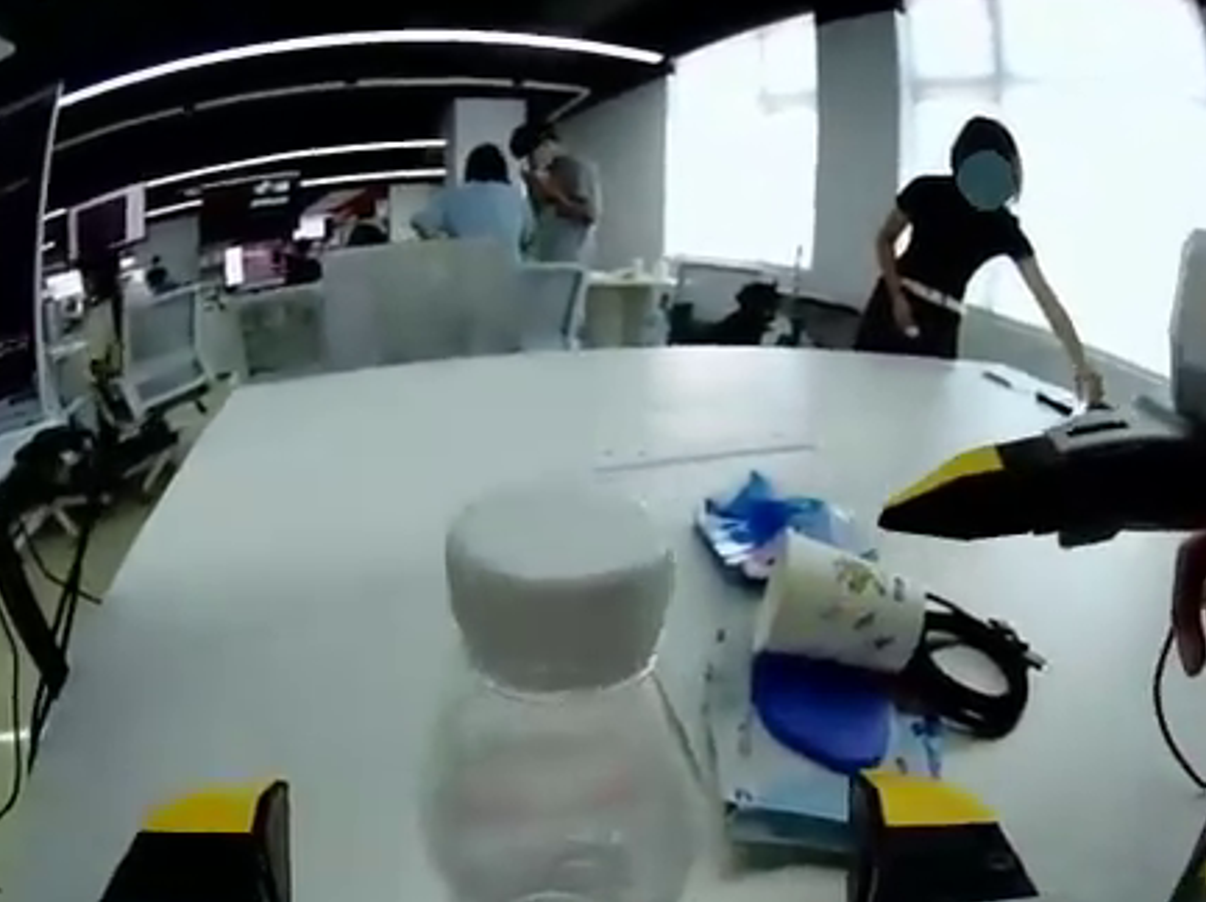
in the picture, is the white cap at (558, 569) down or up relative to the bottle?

up

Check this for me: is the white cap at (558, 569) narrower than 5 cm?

Yes.

